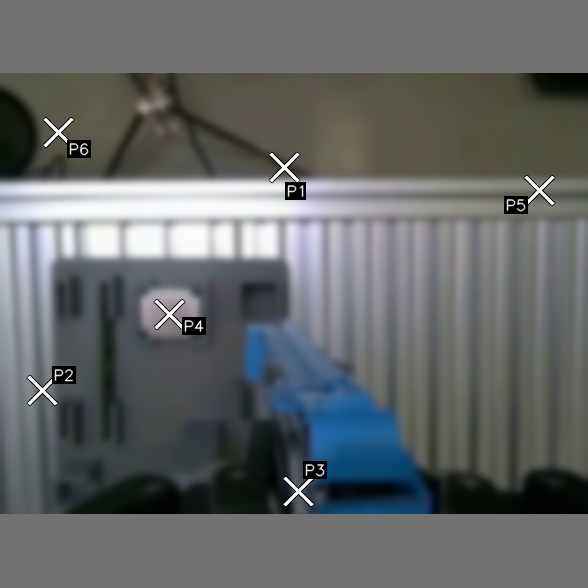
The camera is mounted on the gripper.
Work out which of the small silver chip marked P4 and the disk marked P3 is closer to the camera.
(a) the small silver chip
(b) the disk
b
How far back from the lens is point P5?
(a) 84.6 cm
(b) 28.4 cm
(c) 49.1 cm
c
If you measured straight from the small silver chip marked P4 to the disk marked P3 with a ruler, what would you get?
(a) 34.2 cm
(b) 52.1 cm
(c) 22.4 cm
a
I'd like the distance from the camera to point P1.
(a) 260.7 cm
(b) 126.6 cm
b
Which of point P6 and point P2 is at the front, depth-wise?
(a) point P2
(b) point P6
a
